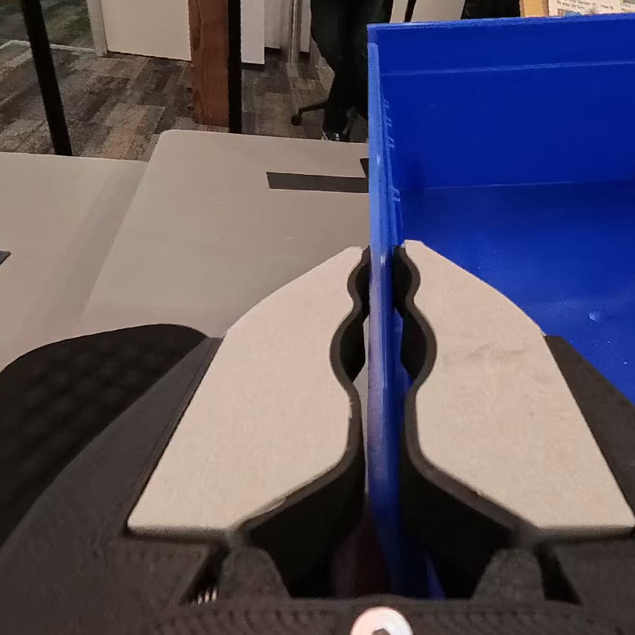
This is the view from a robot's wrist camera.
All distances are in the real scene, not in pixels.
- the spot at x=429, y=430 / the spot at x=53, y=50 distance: 176.7 inches
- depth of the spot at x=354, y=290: 4.2 inches
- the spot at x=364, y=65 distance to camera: 92.9 inches
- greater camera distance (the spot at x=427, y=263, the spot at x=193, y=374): the spot at x=427, y=263
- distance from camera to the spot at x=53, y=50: 146.5 inches
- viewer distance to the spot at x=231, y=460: 2.9 inches
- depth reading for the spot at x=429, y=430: 2.9 inches
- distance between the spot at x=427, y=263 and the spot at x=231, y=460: 2.4 inches
